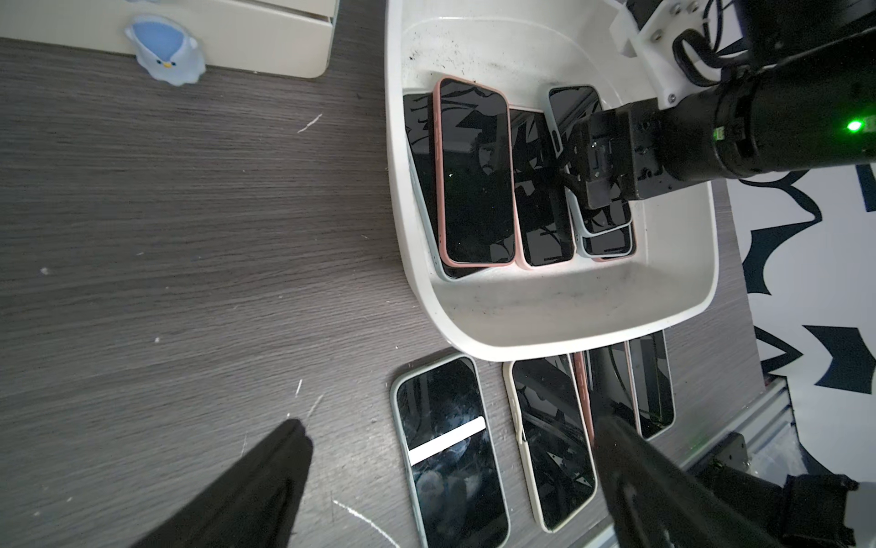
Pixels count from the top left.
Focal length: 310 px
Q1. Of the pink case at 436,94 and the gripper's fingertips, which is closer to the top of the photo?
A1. the pink case at 436,94

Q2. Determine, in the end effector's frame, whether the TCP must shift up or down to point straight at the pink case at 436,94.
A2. up

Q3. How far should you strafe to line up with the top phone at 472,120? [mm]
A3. 24 right

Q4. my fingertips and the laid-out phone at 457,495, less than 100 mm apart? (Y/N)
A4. N

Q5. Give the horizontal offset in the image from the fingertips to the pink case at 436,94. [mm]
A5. 7 left

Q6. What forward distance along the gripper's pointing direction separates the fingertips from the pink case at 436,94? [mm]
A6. 219

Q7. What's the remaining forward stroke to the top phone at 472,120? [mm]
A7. 225

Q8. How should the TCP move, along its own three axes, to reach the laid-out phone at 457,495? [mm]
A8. 10 right, then 171 down, then 75 forward

